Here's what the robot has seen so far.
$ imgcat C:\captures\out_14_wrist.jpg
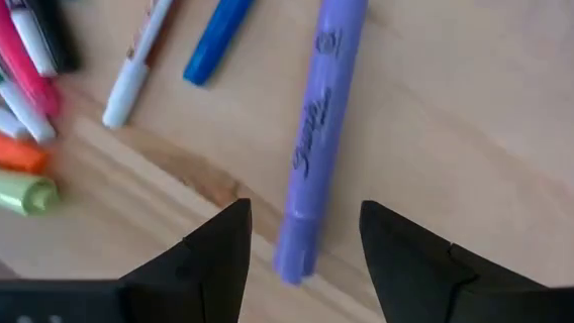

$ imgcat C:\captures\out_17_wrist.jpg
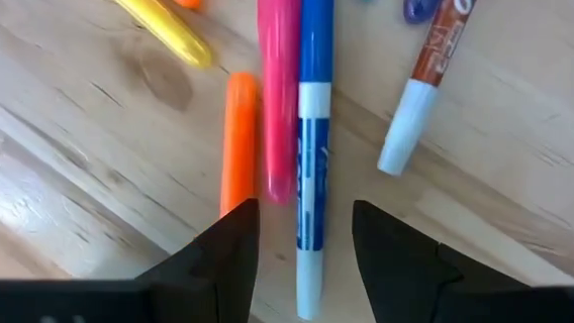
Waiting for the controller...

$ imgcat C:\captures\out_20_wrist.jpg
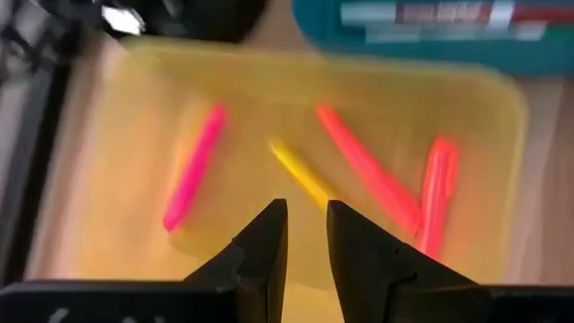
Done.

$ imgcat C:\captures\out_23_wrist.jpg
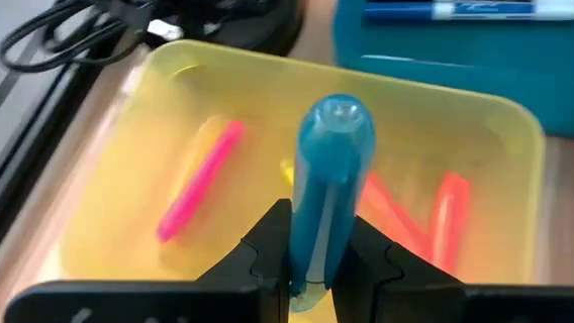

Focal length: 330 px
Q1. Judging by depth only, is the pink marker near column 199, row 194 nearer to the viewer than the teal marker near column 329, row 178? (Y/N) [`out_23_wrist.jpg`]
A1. N

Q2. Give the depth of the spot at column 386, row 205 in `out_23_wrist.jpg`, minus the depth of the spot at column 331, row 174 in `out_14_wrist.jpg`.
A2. 54 millimetres

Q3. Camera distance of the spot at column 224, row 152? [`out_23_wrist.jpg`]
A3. 217 millimetres

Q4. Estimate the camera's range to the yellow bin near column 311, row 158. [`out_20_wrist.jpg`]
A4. 201 millimetres

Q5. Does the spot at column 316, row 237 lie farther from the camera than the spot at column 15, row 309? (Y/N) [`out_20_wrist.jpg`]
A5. Y

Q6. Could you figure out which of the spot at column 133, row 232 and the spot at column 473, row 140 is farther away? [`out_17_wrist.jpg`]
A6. The spot at column 133, row 232

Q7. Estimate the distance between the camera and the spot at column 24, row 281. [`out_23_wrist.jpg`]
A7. 210 millimetres

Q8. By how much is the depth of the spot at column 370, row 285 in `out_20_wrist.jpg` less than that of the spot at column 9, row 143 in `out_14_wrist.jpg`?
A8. 85 millimetres

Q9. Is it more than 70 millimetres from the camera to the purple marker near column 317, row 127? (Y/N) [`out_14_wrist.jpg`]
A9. Y

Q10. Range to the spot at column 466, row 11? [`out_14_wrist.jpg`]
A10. 135 millimetres

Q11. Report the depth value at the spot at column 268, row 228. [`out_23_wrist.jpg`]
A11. 81 millimetres

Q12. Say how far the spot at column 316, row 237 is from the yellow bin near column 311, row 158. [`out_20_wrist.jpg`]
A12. 48 millimetres

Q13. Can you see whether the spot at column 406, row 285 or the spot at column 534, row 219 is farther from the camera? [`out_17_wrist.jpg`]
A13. The spot at column 534, row 219

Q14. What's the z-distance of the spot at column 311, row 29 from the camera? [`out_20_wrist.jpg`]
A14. 140 millimetres

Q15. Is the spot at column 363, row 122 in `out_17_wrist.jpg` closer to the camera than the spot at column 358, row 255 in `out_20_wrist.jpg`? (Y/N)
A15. N

